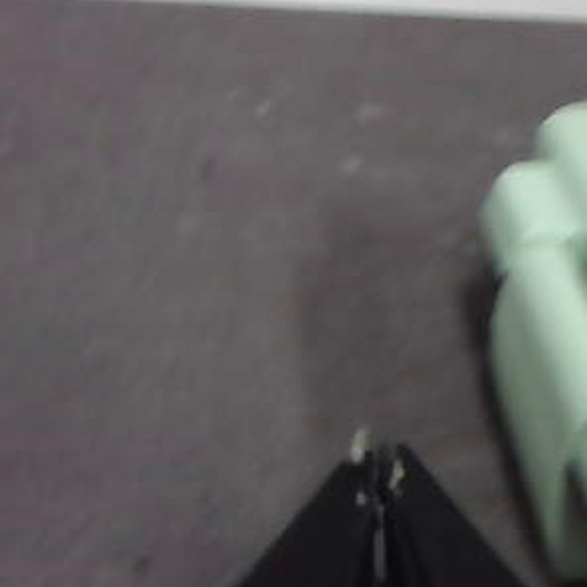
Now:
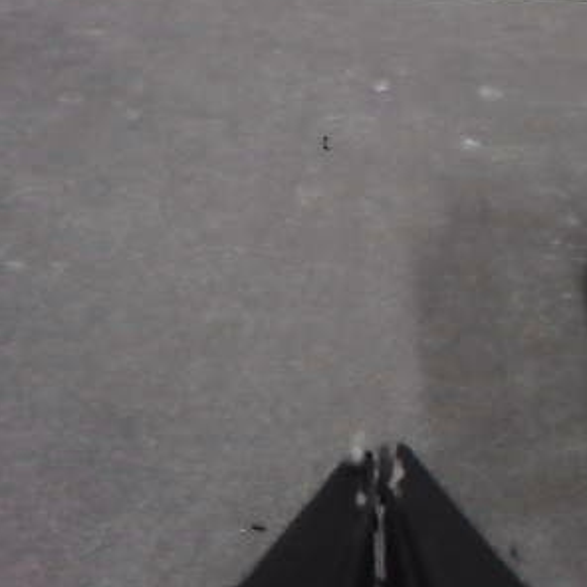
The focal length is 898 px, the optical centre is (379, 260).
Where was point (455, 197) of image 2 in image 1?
[336, 219]
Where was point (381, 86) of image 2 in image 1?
[262, 108]
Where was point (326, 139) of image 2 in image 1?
[207, 166]
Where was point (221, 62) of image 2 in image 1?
[98, 87]
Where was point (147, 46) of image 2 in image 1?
[21, 72]
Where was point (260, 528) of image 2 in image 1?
[145, 566]
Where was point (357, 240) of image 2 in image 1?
[241, 268]
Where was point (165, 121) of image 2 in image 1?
[41, 152]
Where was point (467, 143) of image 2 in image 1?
[347, 165]
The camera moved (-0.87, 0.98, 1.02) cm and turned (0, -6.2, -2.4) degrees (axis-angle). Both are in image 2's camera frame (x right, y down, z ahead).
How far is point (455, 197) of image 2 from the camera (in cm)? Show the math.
In image 1: (336, 219)
Lens distortion: small
Corrected for the turn = (336, 219) rotated by (0, 6.2, 2.4) degrees = (435, 219)
Disparity in y = 219 - 197 = 22 px
Pixels from centre = 219 - 260 = -41 px
Depth = (focal length · move down - pixels from centre · move ahead) / disparity = (898 · 0.98 - (-41) · 1.02) / 22 = (880.04 - (-41.82)) / 22 = 921.86 / 22 = 41.9 cm
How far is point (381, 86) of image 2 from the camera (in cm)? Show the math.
In image 1: (262, 108)
Lens distortion: small
Corrected for the turn = (262, 108) rotated by (0, 6.2, 2.4) degrees = (366, 106)
Disparity in y = 106 - 86 = 20 px
Pixels from centre = 106 - 260 = -154 px
Depth = (focal length · move down - pixels from centre · move ahead) / disparity = (898 · 0.98 - (-154) · 1.02) / 20 = (880.04 - (-157.08)) / 20 = 1037.12 / 20 = 51.9 cm
